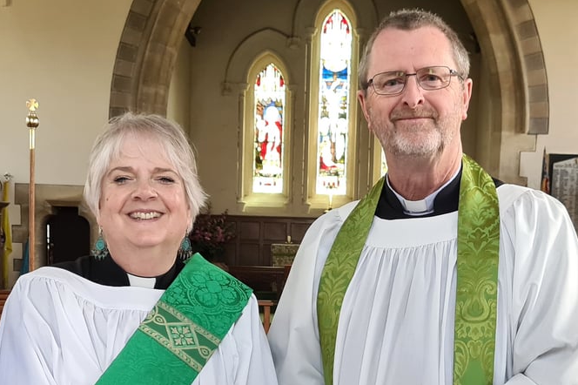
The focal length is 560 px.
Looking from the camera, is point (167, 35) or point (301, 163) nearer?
point (167, 35)

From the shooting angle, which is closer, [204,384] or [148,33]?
[204,384]

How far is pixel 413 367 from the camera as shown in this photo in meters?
1.45

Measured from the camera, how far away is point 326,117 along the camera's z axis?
32.5 feet

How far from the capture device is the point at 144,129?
1.57 meters

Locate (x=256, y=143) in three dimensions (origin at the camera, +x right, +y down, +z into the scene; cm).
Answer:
(-58, -87, 1000)

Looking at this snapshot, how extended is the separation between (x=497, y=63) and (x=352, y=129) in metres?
3.47

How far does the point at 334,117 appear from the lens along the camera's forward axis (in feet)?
32.5

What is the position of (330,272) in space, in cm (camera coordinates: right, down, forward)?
(12, 24, 167)

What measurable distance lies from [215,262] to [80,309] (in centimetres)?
694

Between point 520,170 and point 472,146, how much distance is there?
3017 mm

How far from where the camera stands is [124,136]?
1.55 m

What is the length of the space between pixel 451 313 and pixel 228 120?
28.1ft

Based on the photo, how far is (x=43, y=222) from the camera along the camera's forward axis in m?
6.57

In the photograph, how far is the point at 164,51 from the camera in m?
6.73

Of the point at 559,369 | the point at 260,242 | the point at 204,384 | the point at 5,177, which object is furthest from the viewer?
the point at 260,242

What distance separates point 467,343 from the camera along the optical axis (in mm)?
1428

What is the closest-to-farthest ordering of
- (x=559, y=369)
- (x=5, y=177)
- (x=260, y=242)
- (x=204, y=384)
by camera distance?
(x=559, y=369) → (x=204, y=384) → (x=5, y=177) → (x=260, y=242)

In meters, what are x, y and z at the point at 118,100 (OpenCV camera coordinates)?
(-1.95, -1.05, 6.46)

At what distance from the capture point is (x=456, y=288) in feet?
4.95

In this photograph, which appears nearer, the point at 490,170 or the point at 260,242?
the point at 490,170

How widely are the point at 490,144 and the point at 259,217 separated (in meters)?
4.03

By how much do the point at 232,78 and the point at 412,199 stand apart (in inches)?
332
